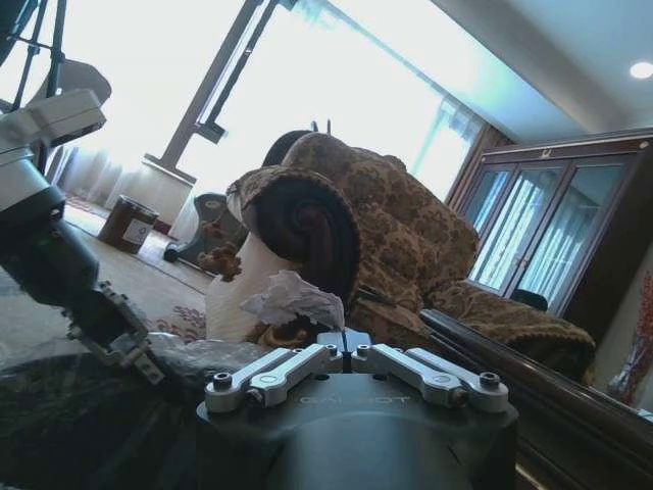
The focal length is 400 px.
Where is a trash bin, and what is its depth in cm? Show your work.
Location: (130, 222)
Opposite edges: (116, 247), (140, 204)
Apparent span = √((140 − 116)² + (247 − 204)²) = 49 px
Physical span ≈ 26.3 cm
Distance = focal length × physical span ÷ apparent span = 400 × 26.3 ÷ 49 = 214.7 cm
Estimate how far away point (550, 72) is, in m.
2.904
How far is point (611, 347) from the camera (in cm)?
241.7
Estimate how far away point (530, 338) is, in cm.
118.4
